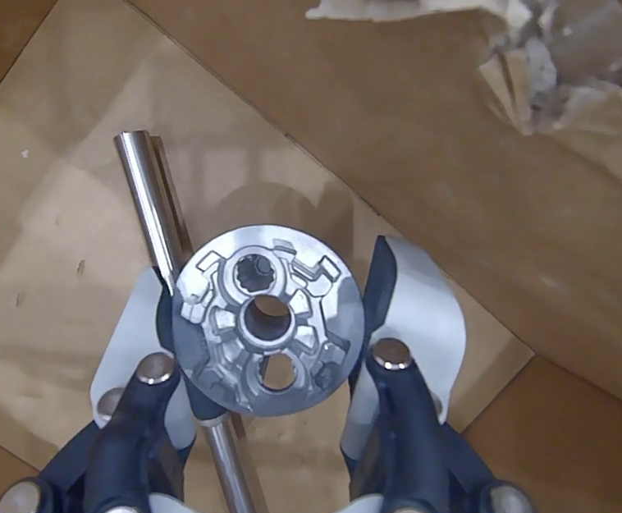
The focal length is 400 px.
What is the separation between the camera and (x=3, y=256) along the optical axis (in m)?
0.17

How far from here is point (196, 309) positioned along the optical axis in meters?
0.11

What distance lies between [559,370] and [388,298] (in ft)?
0.51

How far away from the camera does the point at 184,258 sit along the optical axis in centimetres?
17.4

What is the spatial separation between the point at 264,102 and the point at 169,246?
0.242 feet

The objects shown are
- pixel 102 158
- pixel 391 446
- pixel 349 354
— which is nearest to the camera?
pixel 391 446

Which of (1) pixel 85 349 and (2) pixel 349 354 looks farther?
(1) pixel 85 349

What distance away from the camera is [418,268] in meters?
0.11

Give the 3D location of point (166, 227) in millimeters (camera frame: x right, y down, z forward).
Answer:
(-64, -10, 168)

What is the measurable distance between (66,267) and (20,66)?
0.307ft

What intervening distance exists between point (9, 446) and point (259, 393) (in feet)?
0.58

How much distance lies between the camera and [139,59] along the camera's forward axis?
16.8cm

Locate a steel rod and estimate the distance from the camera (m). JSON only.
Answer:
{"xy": [151, 185], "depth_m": 0.164}

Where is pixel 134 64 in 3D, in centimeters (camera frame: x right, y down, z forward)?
(-8.0, -8.4, 16.8)

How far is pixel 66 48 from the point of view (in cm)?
16.3

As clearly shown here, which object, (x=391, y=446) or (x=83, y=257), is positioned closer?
(x=391, y=446)

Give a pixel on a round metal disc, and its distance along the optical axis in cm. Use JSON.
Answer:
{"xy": [267, 341], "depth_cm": 10.7}

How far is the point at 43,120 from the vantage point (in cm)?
16.7

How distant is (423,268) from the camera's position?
0.11 m
